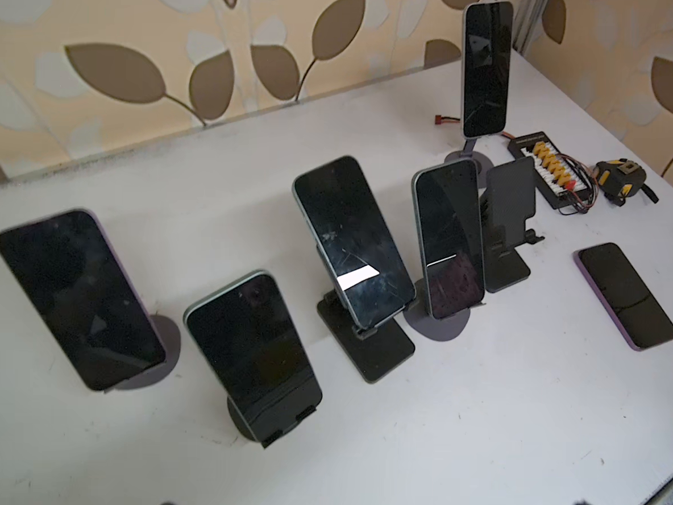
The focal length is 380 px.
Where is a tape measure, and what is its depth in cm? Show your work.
Location: (622, 175)
Opposite edges: (623, 158), (626, 199)
Span in pixels = sqrt((626 - 623)**2 + (199 - 158)**2) = 41 px
Real span ~ 6.4 cm
Depth = focal length * real span / span in pixels = 380 * 6.4 / 41 = 59.3 cm
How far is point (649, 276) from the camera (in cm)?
53.5
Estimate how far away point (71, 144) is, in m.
0.549
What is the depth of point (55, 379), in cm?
39.7
